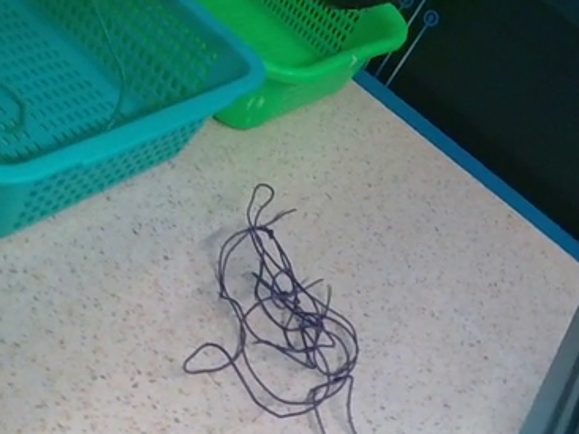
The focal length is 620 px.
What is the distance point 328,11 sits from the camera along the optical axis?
0.716 m

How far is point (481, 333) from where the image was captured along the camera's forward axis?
551 mm

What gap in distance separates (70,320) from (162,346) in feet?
0.207

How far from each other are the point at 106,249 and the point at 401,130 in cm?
40.3

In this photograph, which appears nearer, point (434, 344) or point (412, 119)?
point (434, 344)

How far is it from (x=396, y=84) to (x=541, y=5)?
182 mm

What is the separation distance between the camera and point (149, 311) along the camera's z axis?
16.56 inches

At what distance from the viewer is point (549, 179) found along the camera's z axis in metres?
0.737

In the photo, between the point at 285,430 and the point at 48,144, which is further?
the point at 48,144

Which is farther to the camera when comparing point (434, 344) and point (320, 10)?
point (320, 10)

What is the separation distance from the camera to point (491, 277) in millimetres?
610

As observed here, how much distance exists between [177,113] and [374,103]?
378mm

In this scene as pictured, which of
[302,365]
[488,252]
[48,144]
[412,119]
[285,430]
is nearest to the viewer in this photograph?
[285,430]

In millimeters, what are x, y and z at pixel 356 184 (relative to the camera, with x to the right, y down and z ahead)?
(65, -31, 620)

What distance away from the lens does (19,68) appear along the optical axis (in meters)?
0.522

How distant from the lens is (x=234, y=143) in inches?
23.01

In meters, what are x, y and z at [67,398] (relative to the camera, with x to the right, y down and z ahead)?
(-0.134, 0.109, 0.354)

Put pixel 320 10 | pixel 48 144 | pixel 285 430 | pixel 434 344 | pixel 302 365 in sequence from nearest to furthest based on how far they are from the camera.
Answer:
pixel 285 430, pixel 302 365, pixel 48 144, pixel 434 344, pixel 320 10

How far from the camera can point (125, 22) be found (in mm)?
534

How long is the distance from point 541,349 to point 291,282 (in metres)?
0.248

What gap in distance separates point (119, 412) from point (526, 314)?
1.316 ft

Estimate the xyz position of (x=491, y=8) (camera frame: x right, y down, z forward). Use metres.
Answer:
(0.214, -0.221, 0.701)

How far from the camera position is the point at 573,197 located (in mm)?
729
